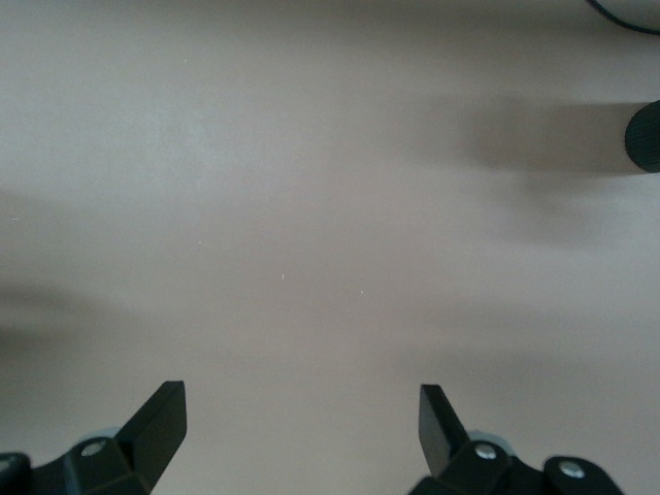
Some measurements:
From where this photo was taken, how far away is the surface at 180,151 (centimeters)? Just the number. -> 56.7
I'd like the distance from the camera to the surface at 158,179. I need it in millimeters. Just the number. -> 573
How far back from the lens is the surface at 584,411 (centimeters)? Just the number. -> 58.5
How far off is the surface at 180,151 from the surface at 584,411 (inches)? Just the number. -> 27.6
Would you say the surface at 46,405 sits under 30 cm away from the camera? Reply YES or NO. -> NO
